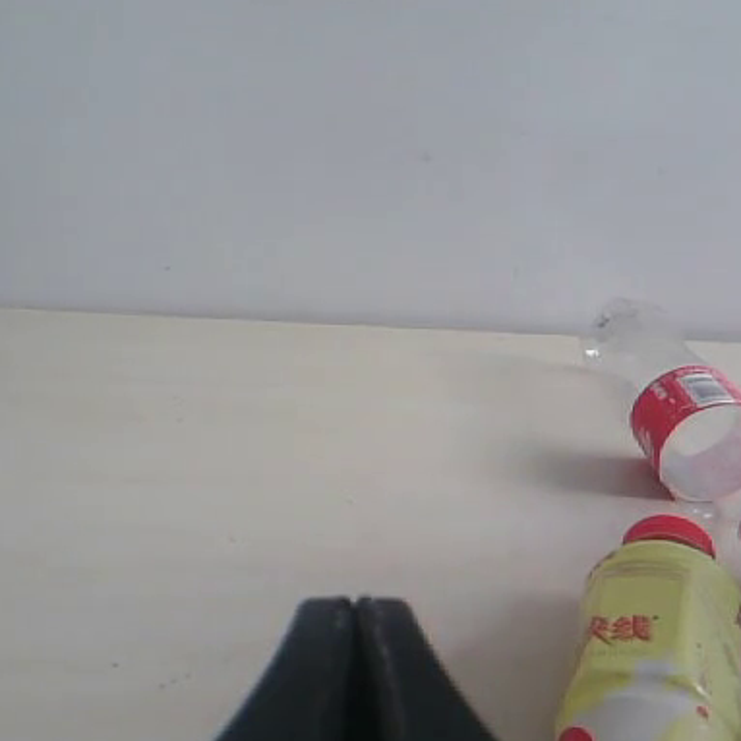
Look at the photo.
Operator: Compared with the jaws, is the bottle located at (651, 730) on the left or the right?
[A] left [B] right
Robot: B
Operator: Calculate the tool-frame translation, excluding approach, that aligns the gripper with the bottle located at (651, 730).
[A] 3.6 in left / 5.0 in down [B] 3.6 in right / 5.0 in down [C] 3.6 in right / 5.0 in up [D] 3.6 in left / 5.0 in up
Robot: B
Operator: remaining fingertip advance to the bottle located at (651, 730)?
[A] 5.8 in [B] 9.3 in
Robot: A
